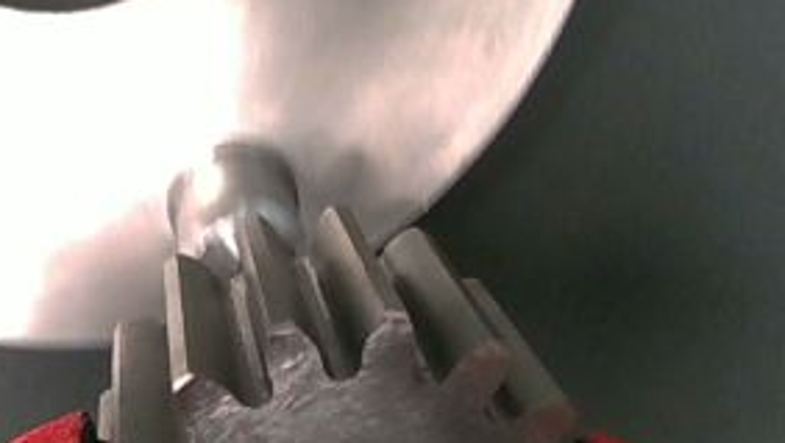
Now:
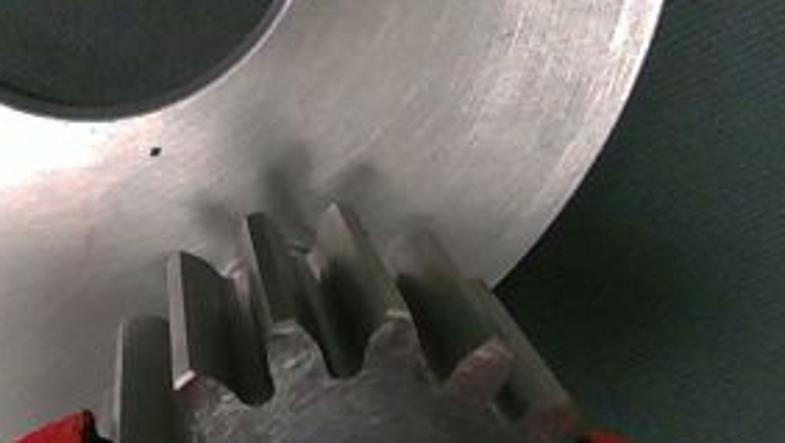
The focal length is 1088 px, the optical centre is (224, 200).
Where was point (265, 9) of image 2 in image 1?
out of view
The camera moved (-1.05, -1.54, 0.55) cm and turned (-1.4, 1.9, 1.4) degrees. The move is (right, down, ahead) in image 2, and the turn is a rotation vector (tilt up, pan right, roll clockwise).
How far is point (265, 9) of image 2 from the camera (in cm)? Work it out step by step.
Same point in image 1: out of view, so can't triangulate
Depth by eye: about 12.6 cm
